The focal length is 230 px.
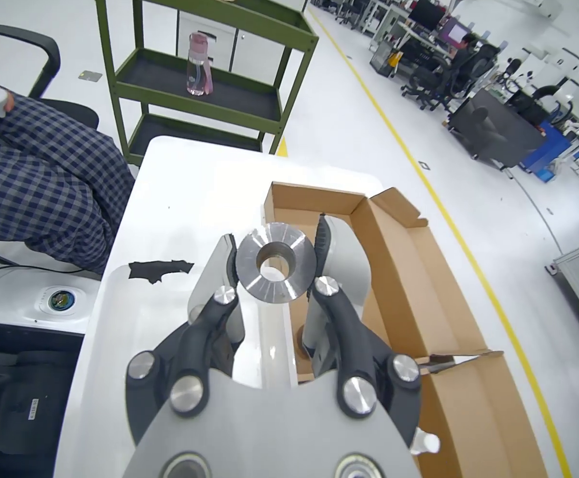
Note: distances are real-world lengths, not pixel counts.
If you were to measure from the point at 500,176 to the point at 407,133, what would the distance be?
1.356 m

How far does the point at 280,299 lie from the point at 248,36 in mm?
1883

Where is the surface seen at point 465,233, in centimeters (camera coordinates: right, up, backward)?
(132.4, 4.0, -170.6)

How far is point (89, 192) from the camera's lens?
49.0 cm

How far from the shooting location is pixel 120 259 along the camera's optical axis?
33.5cm

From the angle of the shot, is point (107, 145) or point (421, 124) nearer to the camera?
point (107, 145)

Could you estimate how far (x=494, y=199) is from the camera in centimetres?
221.5

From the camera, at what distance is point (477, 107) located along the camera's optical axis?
2572mm

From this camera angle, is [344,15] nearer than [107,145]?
No

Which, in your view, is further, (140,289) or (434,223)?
(434,223)

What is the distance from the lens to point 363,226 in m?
0.489

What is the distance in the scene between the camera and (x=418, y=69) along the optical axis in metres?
3.031

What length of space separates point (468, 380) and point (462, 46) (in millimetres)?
4617

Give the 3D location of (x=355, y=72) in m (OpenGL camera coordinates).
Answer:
(0.889, 2.242, -3.000)

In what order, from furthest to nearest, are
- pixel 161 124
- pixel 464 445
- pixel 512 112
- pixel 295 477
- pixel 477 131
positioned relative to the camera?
pixel 477 131, pixel 512 112, pixel 161 124, pixel 464 445, pixel 295 477

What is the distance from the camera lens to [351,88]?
8.537 ft

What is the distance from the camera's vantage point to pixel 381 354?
0.251 ft

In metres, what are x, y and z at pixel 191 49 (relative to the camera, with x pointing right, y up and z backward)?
(-0.367, 0.708, -0.807)

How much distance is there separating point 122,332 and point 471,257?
1962mm

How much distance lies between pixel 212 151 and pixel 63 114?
1.195ft

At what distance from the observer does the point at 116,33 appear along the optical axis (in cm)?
170.2

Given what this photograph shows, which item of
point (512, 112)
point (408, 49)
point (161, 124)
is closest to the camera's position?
point (161, 124)

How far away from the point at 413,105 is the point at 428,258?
10.898 ft
